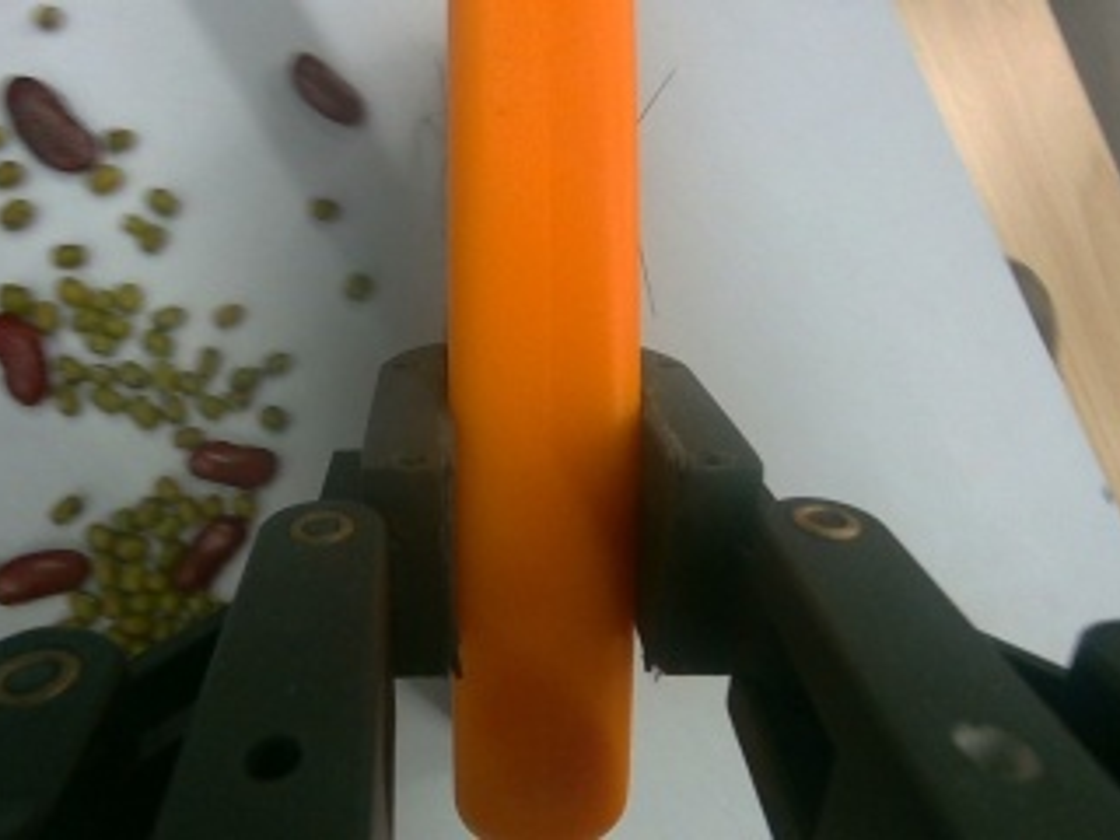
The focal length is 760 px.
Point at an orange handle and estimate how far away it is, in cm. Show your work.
Pixel: (540, 330)
Endpoints: (456, 420), (635, 420)
Apparent size = 635 − 456 = 179 px
True size ≈ 1.7 cm
Distance from the camera = focal length × true size ÷ apparent size = 760 × 1.7 ÷ 179 = 7.2 cm
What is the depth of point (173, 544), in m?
0.132
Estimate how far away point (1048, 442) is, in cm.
22.7
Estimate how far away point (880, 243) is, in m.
0.202
